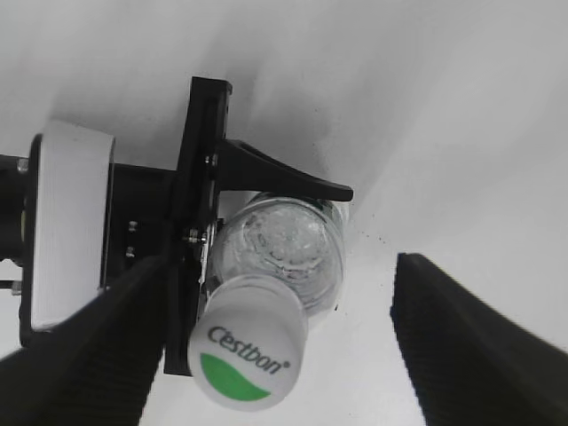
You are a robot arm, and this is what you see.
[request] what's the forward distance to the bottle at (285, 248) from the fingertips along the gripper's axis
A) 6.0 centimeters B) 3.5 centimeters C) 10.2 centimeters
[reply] A)
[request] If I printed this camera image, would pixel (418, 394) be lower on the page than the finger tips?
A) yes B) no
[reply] A)
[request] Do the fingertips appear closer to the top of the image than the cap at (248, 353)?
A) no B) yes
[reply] B)
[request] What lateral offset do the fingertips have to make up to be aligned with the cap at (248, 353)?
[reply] 0.9 centimeters to the left
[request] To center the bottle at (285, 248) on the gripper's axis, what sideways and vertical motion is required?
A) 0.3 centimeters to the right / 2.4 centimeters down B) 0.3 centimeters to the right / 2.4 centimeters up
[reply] A)
